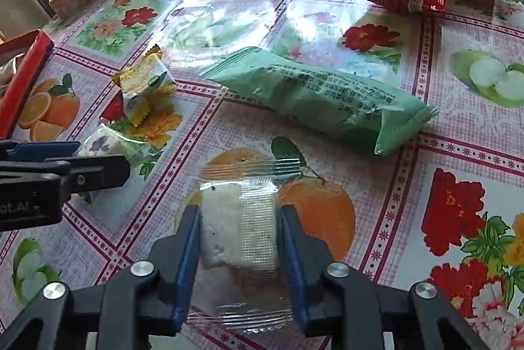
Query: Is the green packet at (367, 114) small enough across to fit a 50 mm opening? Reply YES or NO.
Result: YES
